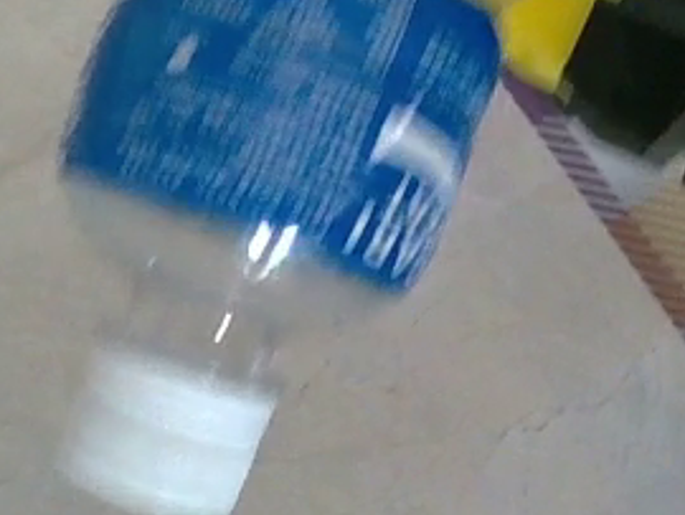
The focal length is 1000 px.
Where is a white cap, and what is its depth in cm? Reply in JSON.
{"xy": [161, 442], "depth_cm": 14.6}
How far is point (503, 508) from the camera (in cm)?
42.9
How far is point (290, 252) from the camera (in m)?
0.141
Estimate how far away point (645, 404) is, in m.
0.547
